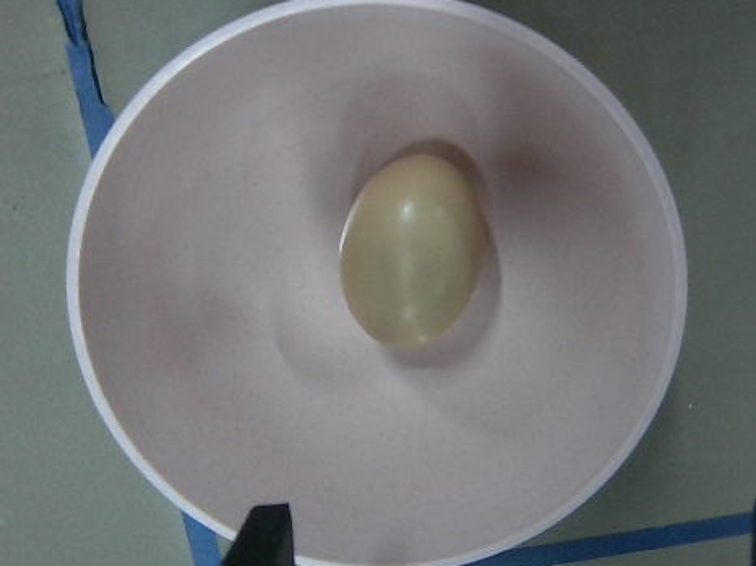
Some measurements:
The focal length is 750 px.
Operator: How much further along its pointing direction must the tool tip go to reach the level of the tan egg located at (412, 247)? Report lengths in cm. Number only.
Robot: 4.7
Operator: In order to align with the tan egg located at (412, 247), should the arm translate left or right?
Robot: left
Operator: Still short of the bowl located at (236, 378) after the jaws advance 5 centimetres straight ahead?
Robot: Yes.
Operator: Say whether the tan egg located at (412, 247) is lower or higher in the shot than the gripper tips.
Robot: Higher.
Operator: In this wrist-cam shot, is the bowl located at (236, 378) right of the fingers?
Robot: No.
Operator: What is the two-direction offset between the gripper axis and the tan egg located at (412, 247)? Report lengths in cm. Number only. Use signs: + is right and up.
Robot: [-2.5, 5.4]
